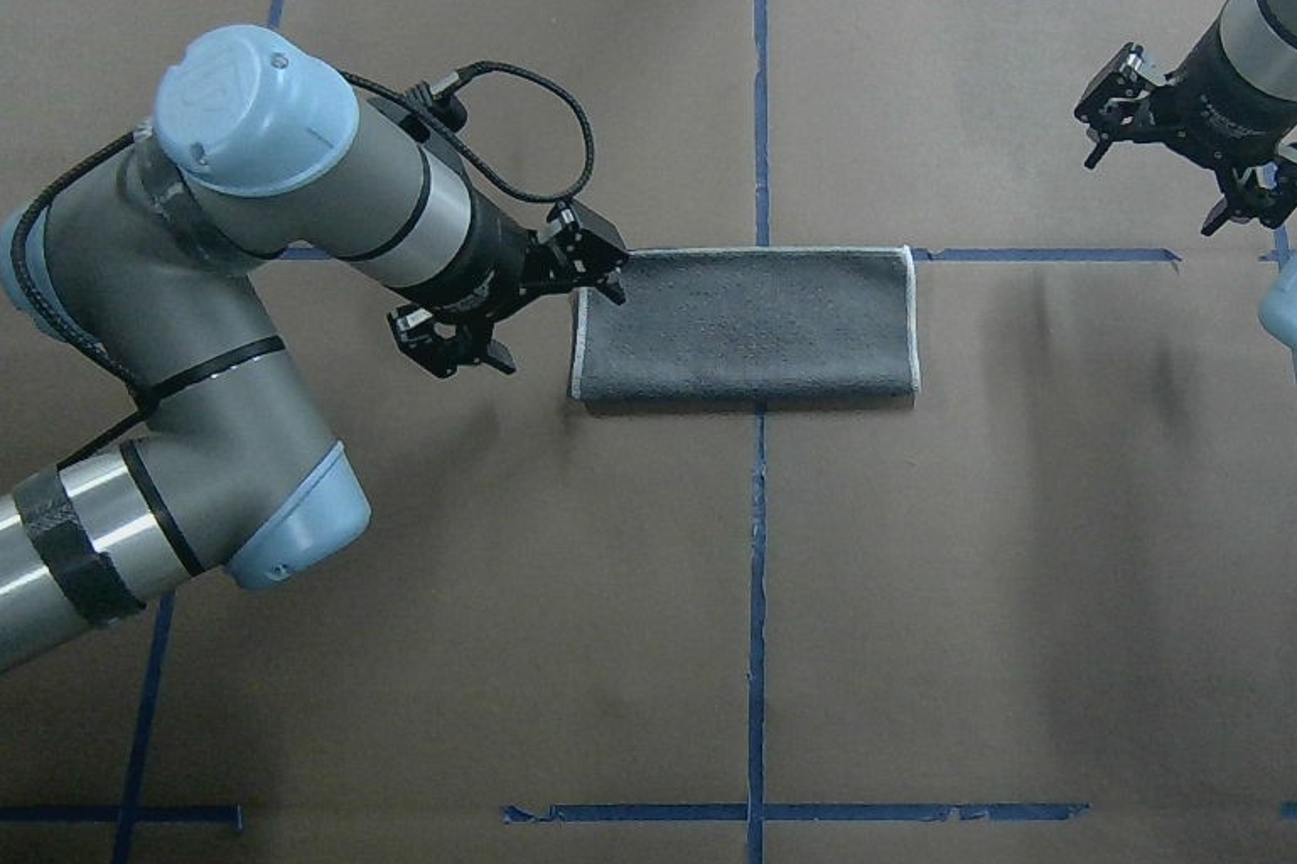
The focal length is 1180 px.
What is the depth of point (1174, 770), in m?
0.766
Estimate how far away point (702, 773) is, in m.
0.765
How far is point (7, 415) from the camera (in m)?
0.847
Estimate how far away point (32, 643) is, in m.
0.544
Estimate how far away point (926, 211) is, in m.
0.910
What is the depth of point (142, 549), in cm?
55.4
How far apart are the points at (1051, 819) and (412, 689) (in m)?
0.428
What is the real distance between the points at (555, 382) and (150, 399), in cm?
32.2
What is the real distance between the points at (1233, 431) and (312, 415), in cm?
61.8
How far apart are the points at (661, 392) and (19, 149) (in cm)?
55.5
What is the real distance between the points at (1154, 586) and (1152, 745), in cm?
10.7
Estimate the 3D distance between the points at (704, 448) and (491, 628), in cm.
19.1
